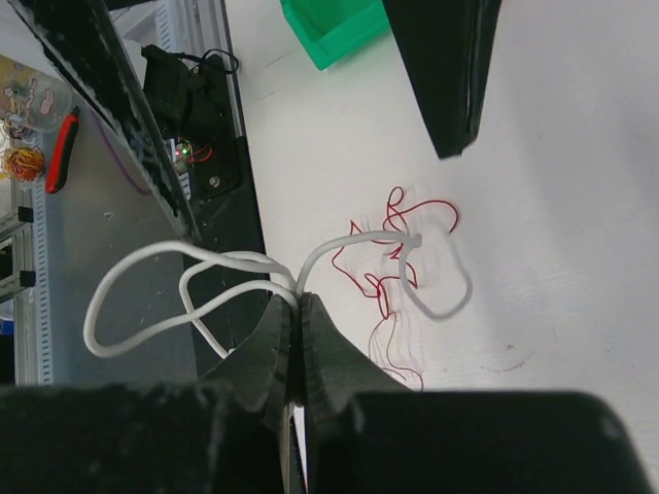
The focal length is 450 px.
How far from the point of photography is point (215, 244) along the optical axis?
1.847 ft

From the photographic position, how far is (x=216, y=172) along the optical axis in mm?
570

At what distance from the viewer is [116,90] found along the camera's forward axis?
0.10 m

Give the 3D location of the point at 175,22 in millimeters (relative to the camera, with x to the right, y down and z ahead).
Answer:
(-234, -341, 659)

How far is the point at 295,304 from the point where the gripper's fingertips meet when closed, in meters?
0.02

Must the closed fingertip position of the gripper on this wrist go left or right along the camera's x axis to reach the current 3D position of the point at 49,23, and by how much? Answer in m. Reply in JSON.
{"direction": "left", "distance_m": 0.047}

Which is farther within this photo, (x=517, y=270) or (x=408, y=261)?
(x=408, y=261)

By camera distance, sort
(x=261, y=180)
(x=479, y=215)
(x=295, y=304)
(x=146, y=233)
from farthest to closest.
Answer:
(x=146, y=233) → (x=261, y=180) → (x=479, y=215) → (x=295, y=304)

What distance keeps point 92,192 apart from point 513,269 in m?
0.65

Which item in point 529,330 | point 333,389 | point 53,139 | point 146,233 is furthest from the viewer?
point 53,139

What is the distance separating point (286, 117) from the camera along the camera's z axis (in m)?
0.53

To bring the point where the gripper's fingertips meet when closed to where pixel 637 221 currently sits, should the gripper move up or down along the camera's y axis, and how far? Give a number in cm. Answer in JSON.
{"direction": "up", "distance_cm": 3.9}

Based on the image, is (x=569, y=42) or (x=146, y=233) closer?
(x=569, y=42)

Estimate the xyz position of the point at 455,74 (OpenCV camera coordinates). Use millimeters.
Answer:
(36, -50, 130)

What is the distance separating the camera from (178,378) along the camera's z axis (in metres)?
0.57

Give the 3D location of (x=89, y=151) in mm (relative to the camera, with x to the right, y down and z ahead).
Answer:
(-411, -163, 732)

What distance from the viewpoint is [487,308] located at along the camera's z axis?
15.75 inches

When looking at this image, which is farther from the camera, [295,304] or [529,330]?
[529,330]

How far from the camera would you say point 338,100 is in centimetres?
50.2

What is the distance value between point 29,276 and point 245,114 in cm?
53.2

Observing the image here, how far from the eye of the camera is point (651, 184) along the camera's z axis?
35.6 centimetres

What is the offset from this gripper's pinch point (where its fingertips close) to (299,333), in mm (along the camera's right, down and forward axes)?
(3, 3, -37)

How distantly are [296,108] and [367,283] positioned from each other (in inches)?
8.98

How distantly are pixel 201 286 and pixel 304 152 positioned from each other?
0.22 metres

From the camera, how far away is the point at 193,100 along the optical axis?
55.5 centimetres

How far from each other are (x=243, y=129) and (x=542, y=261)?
1.249ft

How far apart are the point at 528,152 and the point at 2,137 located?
92.3cm
